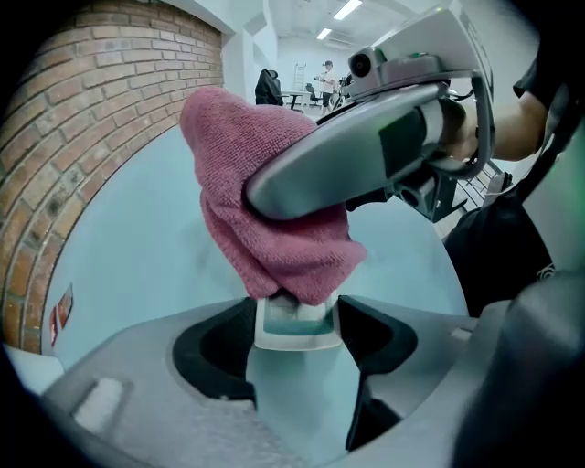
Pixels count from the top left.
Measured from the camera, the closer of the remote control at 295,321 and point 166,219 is the remote control at 295,321.
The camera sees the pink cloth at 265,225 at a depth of 8.0 cm.
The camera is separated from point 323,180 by 6.1 cm.
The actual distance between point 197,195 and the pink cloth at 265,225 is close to 14.9 cm.
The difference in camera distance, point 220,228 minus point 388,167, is 2.7 cm.
